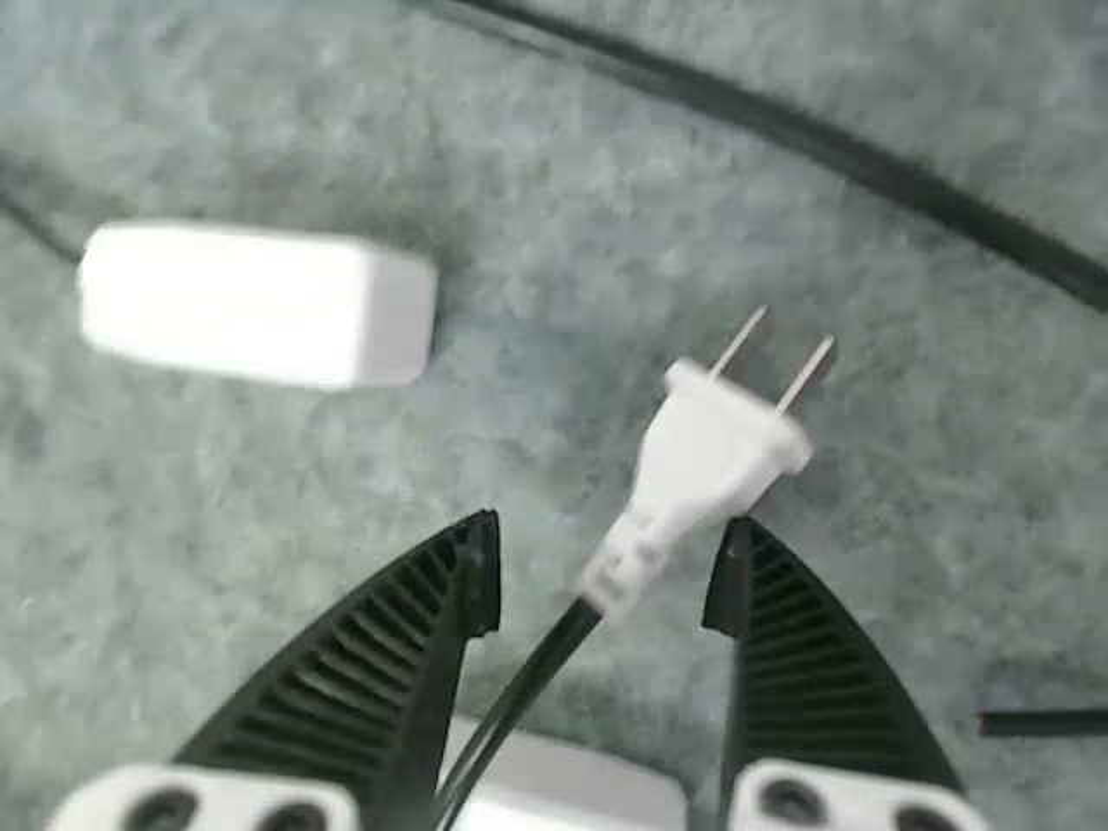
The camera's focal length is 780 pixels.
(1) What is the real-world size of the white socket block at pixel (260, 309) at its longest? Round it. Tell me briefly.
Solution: About 6 cm, I think.
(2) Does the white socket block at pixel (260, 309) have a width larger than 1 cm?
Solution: yes
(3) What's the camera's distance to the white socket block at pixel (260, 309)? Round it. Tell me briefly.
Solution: It's about 12 cm away.
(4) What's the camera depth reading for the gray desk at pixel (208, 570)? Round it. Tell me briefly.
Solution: It's roughly 15 cm from the lens.
